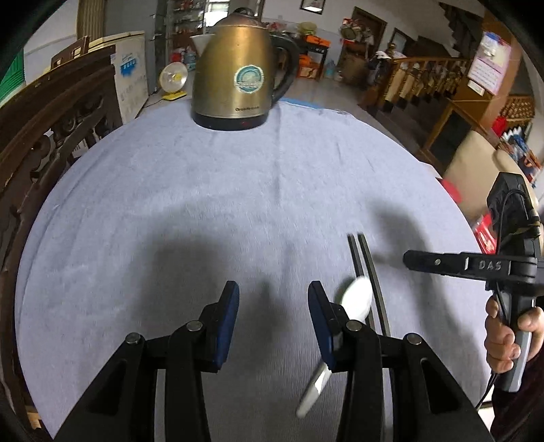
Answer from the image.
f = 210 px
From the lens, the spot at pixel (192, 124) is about 353 mm away.
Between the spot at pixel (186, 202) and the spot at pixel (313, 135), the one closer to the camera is the spot at pixel (186, 202).
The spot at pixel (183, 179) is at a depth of 264 mm.
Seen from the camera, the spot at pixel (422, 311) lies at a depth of 207 mm.
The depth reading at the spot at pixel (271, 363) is 159 mm.
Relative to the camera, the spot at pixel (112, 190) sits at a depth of 235 mm.
